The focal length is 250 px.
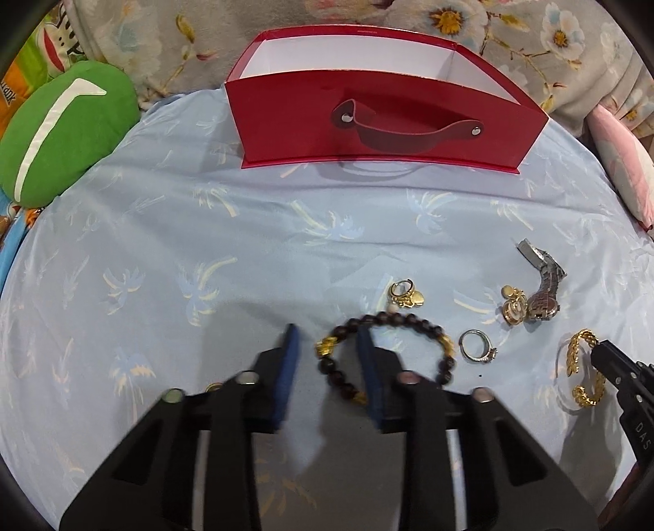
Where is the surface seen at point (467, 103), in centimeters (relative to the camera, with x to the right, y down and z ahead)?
(12.5, -14.3, 16.4)

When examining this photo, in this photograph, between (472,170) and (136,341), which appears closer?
(136,341)

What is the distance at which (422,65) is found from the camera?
309 millimetres

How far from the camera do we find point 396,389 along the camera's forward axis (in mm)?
75

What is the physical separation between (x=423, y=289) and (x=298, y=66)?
15.48 inches

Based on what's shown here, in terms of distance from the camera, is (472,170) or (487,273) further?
(472,170)

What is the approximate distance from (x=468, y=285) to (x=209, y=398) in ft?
0.509

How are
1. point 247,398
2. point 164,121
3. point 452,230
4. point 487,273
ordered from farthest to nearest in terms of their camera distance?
1. point 164,121
2. point 452,230
3. point 487,273
4. point 247,398

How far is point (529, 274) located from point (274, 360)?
0.190 meters

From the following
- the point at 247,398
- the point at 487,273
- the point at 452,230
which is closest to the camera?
the point at 247,398

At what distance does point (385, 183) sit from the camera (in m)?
0.202

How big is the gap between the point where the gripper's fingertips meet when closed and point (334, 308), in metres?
0.014

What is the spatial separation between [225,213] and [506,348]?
0.218 m

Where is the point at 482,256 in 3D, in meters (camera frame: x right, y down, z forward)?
(0.114, -0.006, 0.159)

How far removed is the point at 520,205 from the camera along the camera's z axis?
194mm

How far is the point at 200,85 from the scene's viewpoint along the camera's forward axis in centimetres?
36.5

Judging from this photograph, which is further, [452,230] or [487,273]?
[452,230]

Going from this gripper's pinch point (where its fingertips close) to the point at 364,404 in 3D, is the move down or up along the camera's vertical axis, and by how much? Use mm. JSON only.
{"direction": "down", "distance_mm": 33}

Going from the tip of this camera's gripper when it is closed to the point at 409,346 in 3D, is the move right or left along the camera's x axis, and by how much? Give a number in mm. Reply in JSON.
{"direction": "right", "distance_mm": 44}

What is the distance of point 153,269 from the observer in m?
0.152

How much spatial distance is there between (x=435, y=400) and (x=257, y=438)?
85 mm

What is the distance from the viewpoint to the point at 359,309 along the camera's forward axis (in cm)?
13.7

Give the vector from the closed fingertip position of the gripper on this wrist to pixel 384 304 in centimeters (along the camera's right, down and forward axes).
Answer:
(3.3, -1.3, 0.8)

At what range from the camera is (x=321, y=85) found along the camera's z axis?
15.6cm

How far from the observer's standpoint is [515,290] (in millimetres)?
139

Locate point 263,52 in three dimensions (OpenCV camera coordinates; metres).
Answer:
(-0.094, -0.317, 0.267)

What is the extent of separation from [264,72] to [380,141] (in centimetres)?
25.3
